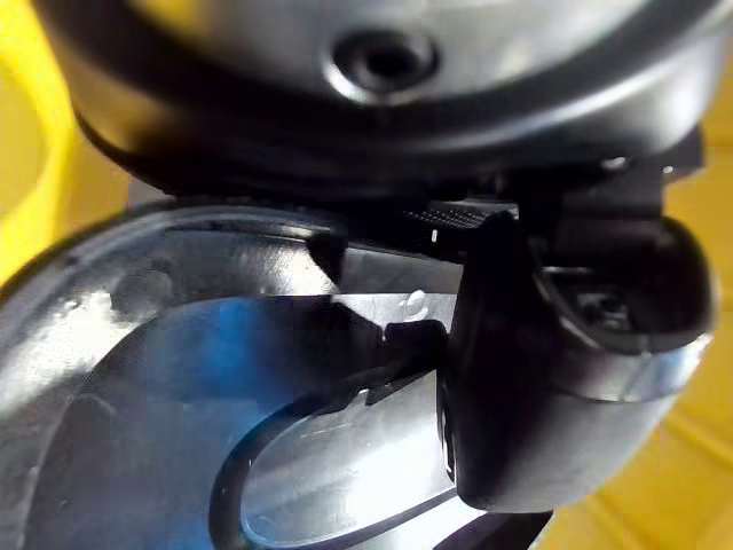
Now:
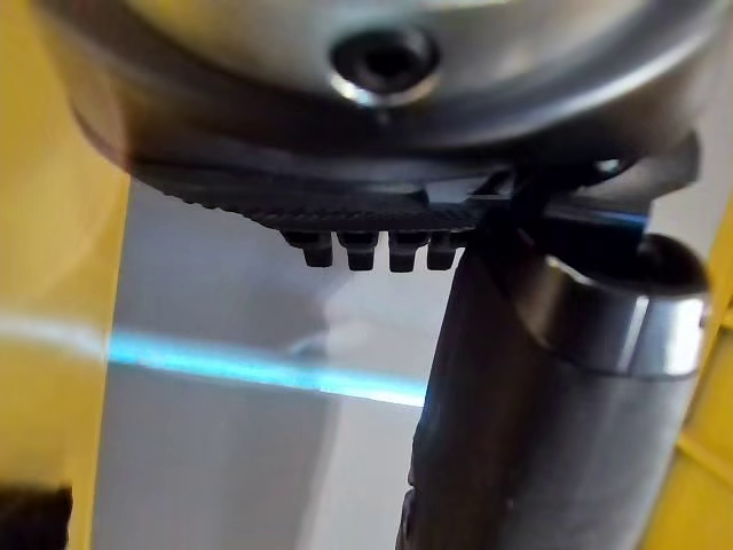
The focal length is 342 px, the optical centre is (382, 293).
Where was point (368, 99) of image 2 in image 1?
moved
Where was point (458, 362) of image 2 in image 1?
on the gripper
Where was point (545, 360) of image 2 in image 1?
on the gripper
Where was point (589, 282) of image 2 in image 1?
on the gripper
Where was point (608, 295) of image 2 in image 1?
on the gripper
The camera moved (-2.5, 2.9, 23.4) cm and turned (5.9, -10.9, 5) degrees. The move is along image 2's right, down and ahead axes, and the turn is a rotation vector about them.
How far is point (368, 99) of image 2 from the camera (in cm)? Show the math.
Same point in image 1: it moved, so can't triangulate
Depth by eye ~ 4.8 cm
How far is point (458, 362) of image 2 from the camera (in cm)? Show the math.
Same point in image 1: it moves with the camera, so can't triangulate
Depth by eye ~ 6.5 cm
